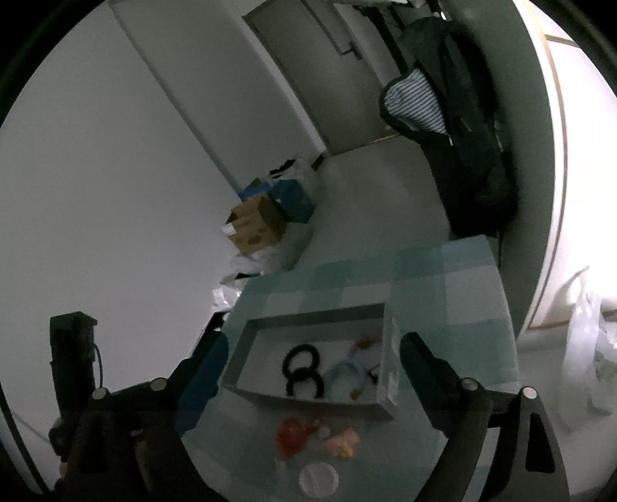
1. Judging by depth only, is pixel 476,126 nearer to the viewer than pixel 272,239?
Yes
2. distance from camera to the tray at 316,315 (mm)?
249
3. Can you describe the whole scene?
A table covered with a pale green and white checked cloth holds a shallow grey box with dark rings and other small things inside, and reddish and pinkish items and a round white object lie in front of it. Behind the table, cardboard boxes and bags sit along a plain wall, and dark jackets hang on the right. A closed door is at the far end of the room, and the view is tilted and dimly lit.
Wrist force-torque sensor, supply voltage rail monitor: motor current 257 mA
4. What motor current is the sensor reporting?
The reported motor current is 257 mA.
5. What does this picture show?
It shows a dim room where a table with a checked cloth holds an open grey box and a few small items, with gripper parts in the foreground.
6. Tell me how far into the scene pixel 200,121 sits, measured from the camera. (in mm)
1135
